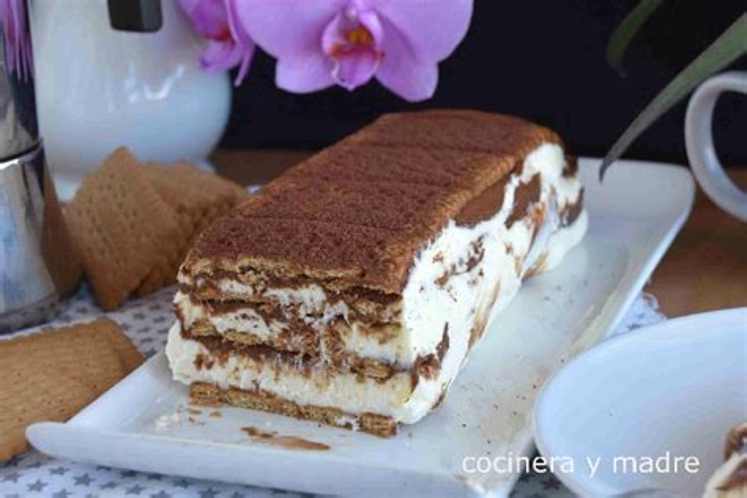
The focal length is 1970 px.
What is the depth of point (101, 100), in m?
1.106
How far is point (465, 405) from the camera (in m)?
0.874
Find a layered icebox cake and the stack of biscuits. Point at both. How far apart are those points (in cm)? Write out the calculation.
Layered icebox cake: pixel (372, 268), depth ≈ 84.2 cm
Stack of biscuits: pixel (142, 222), depth ≈ 101.7 cm
Gap across the image ≈ 12.1 cm
Depth gap = 101.7 - 84.2 = 17.5 cm
Distance = √(gap across the image² + depth gap²) = √(12.1² + 17.5²) = 21.3 cm
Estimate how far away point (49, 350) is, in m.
0.918
